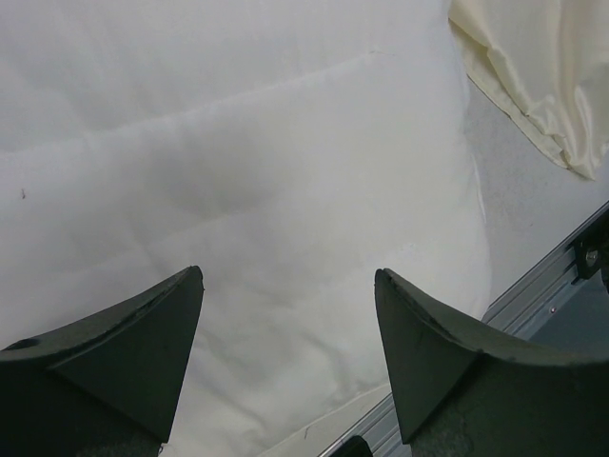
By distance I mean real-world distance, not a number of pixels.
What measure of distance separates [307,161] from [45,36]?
0.132 metres

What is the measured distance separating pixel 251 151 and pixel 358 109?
72 millimetres

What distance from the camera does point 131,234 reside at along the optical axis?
18.2 centimetres

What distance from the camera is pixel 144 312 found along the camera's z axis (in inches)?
3.78

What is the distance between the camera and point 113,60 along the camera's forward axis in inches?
6.48

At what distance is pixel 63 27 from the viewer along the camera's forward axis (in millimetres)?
153

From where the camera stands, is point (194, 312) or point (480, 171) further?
point (480, 171)

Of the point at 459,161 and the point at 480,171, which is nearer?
the point at 459,161

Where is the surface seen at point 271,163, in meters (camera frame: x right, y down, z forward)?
(-0.017, -0.038, 0.206)

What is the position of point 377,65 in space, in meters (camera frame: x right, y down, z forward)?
(0.046, -0.102, 0.227)

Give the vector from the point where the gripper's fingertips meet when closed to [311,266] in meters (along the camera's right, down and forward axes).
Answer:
(0.010, 0.003, 0.077)

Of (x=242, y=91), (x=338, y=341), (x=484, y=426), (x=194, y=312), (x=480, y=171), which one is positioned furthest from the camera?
(x=480, y=171)

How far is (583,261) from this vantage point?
53.4cm

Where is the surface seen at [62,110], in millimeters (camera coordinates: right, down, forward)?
(-104, -53, 160)

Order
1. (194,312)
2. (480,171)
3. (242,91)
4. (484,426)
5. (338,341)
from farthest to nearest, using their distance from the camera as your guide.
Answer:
(480,171) > (338,341) > (242,91) > (194,312) > (484,426)

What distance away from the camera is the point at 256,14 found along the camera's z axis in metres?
0.189

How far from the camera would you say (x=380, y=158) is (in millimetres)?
236

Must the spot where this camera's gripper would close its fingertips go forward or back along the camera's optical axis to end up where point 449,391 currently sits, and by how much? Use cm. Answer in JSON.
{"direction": "back", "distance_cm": 7.5}

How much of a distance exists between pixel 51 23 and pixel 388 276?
16.8 cm

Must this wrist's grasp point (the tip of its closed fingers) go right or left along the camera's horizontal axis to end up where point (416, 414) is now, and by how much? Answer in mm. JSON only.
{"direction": "right", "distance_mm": 35}

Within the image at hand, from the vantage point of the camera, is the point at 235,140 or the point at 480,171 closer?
the point at 235,140

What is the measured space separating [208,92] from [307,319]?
0.462 ft

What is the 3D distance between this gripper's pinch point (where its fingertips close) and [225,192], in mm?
72

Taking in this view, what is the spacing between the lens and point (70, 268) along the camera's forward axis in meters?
0.170

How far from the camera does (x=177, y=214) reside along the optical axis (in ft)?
0.624

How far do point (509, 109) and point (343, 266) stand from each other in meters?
0.325

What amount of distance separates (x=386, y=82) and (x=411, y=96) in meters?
0.021
